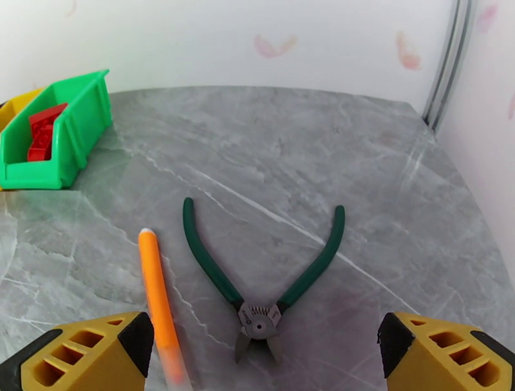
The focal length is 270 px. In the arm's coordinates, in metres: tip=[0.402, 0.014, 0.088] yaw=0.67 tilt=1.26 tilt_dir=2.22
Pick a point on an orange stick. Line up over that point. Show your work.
Orange stick: pixel (154, 282)
Where the gripper would land: (262, 365)
Offset right in the image ≈ -0.076 m
Offset up in the image ≈ 0.050 m
Image right, in the arm's axes = (cos(yaw), sin(yaw)) = (cos(0.67), sin(0.67)) = (0.784, 0.621)
Image up, in the arm's axes = (-sin(yaw), cos(yaw)) = (-0.621, 0.784)
Move = offset right · image right + offset up · image up = -0.076 · (0.784, 0.621) + 0.050 · (-0.621, 0.784) = (-0.091, -0.008) m
New position = tip + move = (0.402, 0.014) + (-0.091, -0.008) = (0.311, 0.006) m
Distance to move = √((-0.091)² + (-0.008)²) = 0.091 m
Already lined up (within 0.02 m)? 0.091 ≥ 0.02, so no
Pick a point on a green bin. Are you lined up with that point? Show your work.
Green bin: pixel (77, 122)
Where the gripper would land: (262, 365)
Offset right in the image ≈ -0.212 m
Offset up in the image ≈ 0.201 m
Image right, in the arm's axes = (cos(yaw), sin(yaw)) = (cos(0.67), sin(0.67)) = (0.784, 0.621)
Image up, in the arm's axes = (-sin(yaw), cos(yaw)) = (-0.621, 0.784)
Move = offset right · image right + offset up · image up = -0.212 · (0.784, 0.621) + 0.201 · (-0.621, 0.784) = (-0.291, 0.026) m
New position = tip + move = (0.402, 0.014) + (-0.291, 0.026) = (0.111, 0.040) m
Distance to move = √((-0.291)² + 0.026²) = 0.292 m
Lined up (within 0.02 m)? 0.292 ≥ 0.02, so no
